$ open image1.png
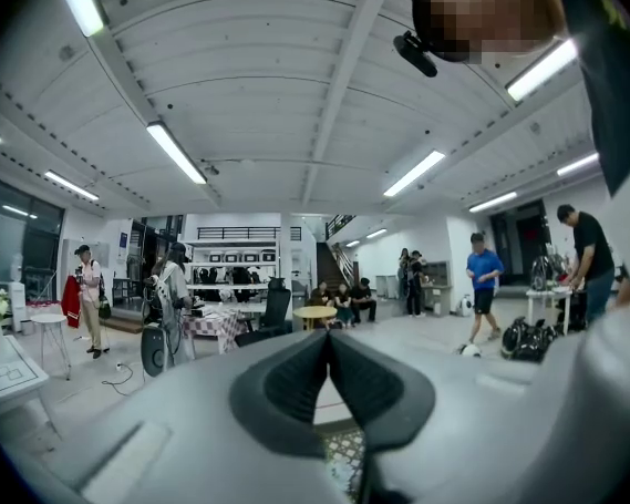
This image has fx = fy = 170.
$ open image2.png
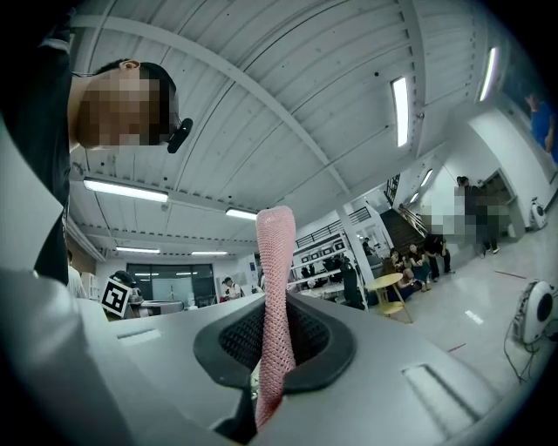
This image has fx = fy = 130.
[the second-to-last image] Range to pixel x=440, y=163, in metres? Maybe 2.11 metres.
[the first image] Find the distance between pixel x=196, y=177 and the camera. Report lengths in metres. That's 1.90 metres.
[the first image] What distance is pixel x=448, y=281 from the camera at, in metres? Around 3.26 metres.
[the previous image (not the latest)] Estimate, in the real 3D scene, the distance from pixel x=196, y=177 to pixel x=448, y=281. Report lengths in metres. Approximately 5.27 metres.
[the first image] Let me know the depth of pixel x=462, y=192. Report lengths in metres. 2.98 metres, roughly.
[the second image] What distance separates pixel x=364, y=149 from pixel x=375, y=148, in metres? approx 0.30 metres
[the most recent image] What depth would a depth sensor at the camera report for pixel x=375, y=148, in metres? It's roughly 2.01 metres from the lens.
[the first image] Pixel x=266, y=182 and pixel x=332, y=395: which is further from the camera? Probably pixel x=266, y=182.
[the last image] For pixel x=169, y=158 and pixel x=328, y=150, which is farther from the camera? Pixel x=328, y=150 is the more distant one.
